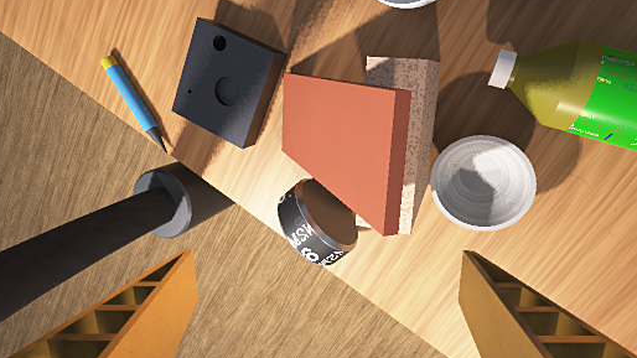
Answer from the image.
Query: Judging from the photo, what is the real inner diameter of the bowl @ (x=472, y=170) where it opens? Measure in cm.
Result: Approx. 7.7 cm
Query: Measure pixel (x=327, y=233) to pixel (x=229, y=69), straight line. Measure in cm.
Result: Approx. 19.8 cm
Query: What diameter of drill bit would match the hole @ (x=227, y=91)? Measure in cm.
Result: Approx. 3.2 cm
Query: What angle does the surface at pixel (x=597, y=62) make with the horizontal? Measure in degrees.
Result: Approx. 35°
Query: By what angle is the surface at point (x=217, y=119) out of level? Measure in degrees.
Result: Approx. 0°
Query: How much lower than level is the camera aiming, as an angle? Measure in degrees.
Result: Approx. 64°
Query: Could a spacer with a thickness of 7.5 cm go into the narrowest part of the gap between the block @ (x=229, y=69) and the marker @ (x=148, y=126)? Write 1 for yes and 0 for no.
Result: 0
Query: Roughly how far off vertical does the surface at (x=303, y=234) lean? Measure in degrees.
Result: Approx. 88°
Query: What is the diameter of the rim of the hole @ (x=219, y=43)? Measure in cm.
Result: Approx. 1.7 cm
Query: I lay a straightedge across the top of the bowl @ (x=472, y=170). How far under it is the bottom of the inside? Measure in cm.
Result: Approx. 3.7 cm
